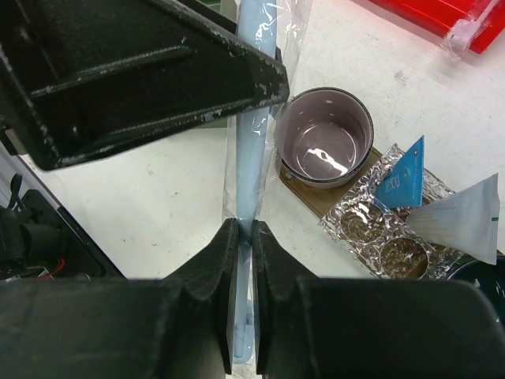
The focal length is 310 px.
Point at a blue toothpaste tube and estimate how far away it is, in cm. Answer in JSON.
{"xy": [400, 191], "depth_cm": 23.1}
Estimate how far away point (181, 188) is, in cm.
44.1
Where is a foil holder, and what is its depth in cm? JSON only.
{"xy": [372, 230], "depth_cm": 26.8}
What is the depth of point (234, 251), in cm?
10.5
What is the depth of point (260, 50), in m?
0.105
